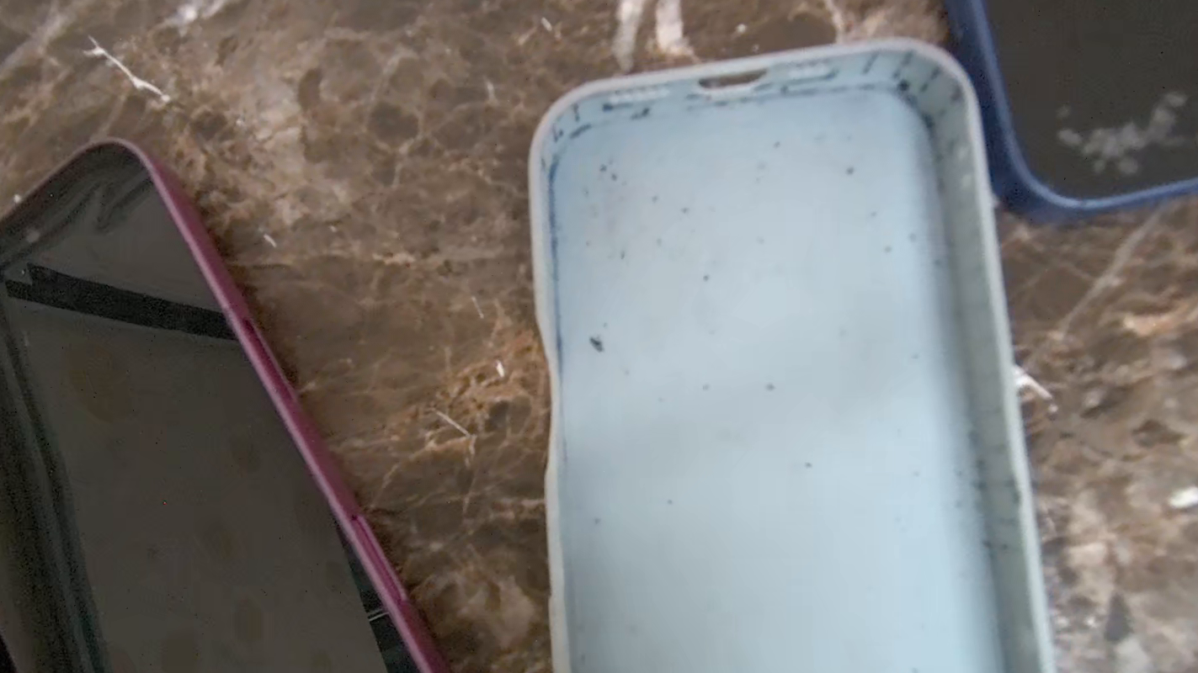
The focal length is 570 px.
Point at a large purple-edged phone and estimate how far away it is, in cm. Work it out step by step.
Location: (226, 654)
Edge pixels: (12, 655), (342, 480)
Size in the image = sqrt((342 - 12)^2 + (655 - 480)^2) = 374 px
True size: about 7.3 cm
Distance from the camera = focal length * true size / size in the image = 570 * 7.3 / 374 = 11.1 cm
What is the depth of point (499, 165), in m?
0.112
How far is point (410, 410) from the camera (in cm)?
11.1
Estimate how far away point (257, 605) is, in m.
0.103
